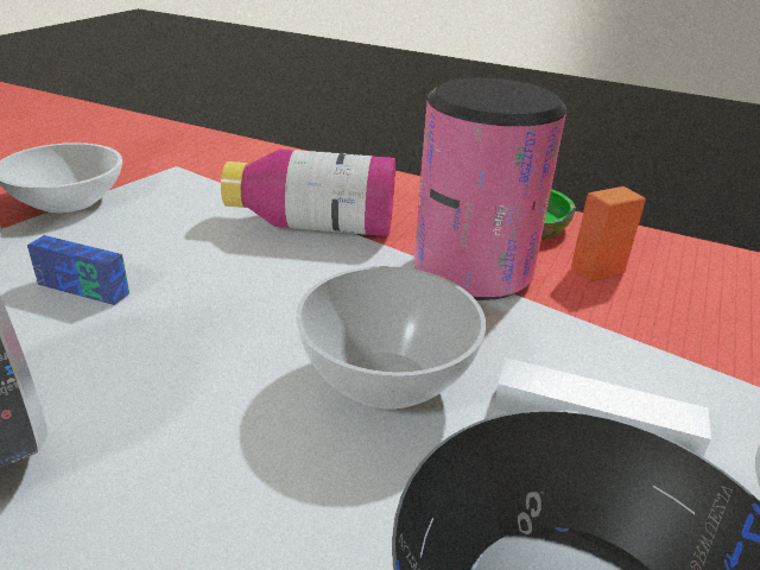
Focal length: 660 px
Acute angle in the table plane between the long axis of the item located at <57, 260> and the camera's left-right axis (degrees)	20
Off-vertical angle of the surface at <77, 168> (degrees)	40
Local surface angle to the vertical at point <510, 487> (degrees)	36
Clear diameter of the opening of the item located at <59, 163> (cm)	7.6
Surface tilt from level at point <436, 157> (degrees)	90
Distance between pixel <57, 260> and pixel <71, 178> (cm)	15.1
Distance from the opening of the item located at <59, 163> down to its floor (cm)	2.4
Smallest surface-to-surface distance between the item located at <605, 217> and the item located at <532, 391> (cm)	11.7
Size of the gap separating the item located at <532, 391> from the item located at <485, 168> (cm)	6.8
